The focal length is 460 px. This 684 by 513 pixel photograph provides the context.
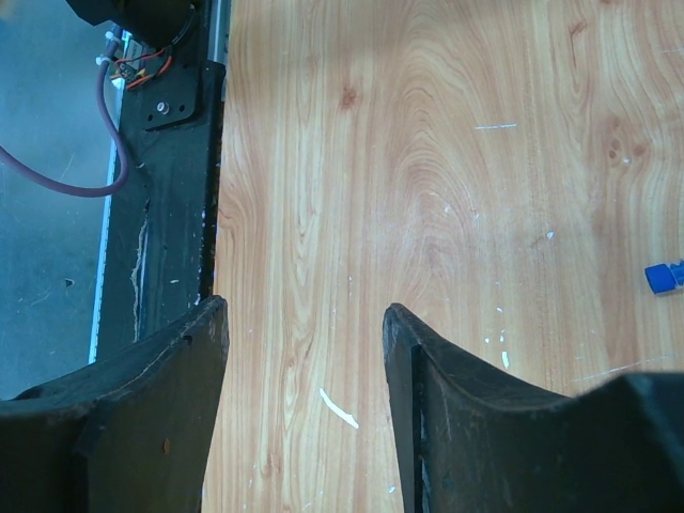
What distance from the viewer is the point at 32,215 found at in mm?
485

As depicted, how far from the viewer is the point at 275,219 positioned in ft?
1.09

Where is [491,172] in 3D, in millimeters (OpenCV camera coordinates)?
(85, -48, 267)

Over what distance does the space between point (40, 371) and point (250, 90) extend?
342mm

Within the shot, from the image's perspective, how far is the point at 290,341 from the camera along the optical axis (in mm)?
312

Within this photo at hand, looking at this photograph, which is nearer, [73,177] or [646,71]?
[646,71]

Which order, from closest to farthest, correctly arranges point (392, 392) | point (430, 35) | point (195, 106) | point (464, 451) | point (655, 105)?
point (464, 451) < point (392, 392) < point (655, 105) < point (430, 35) < point (195, 106)

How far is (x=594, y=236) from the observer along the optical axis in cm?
23.8

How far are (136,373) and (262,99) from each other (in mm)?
310

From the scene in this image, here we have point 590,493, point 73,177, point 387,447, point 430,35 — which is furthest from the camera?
point 73,177

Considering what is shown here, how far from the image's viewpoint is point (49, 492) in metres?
0.06

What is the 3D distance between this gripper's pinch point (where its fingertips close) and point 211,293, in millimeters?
224

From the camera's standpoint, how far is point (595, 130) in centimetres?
24.5

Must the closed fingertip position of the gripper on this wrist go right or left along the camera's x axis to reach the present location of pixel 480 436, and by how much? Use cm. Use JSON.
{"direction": "right", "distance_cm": 2.9}

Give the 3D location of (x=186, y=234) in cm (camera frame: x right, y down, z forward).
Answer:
(-12.8, -1.8, 37.0)

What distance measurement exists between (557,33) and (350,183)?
0.15 m

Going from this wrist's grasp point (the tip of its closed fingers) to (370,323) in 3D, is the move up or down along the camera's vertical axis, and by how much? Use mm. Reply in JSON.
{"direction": "down", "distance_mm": 24}

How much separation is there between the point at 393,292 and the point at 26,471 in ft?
0.80

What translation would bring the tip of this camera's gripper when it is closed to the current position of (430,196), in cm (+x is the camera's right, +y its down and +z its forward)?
(6.6, -5.4, 13.3)

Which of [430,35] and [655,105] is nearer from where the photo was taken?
[655,105]

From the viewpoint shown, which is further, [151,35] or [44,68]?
[44,68]

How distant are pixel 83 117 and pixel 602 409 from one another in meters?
0.54

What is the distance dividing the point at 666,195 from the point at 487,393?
0.21 meters

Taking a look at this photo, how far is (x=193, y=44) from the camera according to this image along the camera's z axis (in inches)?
15.33

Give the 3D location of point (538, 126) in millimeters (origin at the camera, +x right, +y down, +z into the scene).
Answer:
(109, -72, 258)

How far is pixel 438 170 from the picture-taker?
282 mm

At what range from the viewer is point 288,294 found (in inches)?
12.54
